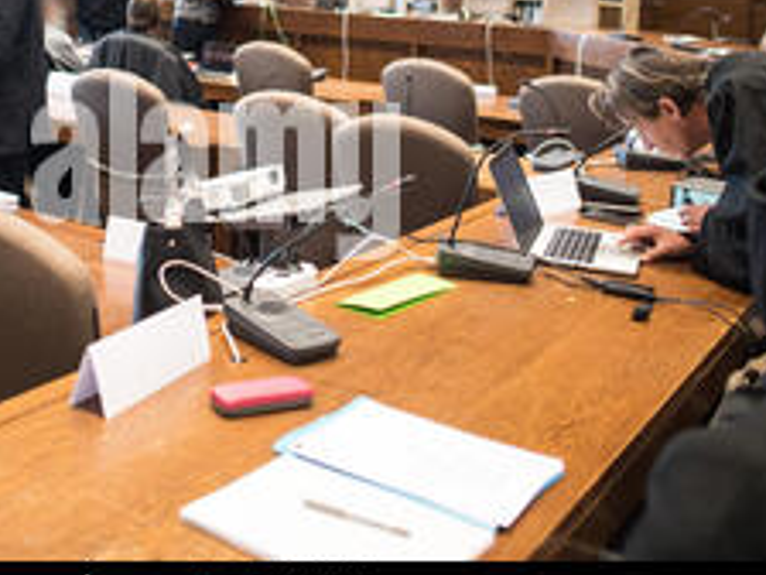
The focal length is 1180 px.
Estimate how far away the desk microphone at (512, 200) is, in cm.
236.9
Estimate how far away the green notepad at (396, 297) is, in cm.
220.9
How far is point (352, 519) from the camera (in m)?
1.34
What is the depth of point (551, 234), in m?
2.60
